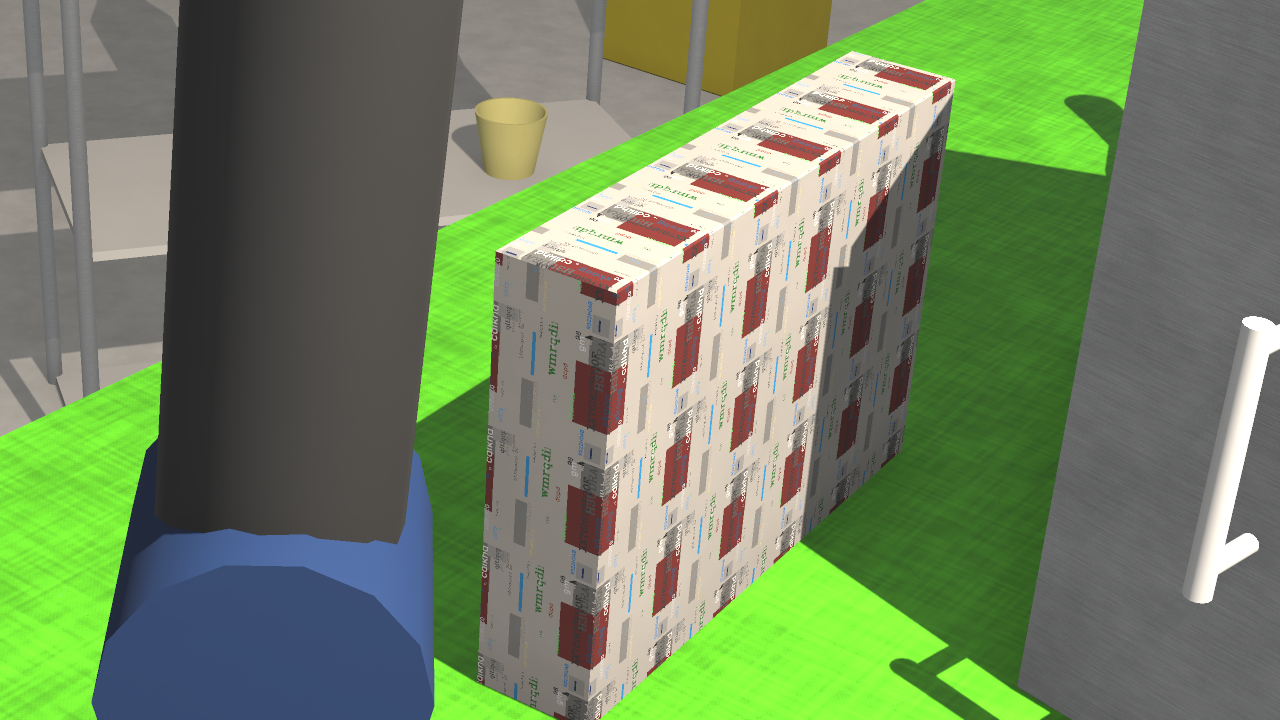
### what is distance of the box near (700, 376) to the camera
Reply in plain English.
Approximately 85.2 centimetres.

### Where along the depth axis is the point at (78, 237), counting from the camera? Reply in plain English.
235.7 centimetres.

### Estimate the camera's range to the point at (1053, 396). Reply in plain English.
Roughly 113.6 centimetres.

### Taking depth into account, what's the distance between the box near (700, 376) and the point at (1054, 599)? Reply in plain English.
16.9 centimetres or so.

